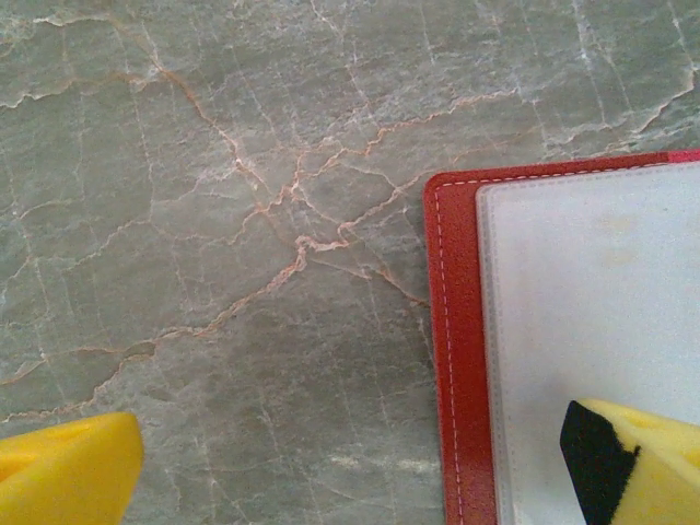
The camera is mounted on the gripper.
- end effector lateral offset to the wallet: right: 49 millimetres
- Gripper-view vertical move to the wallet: up
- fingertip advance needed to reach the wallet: 29 millimetres
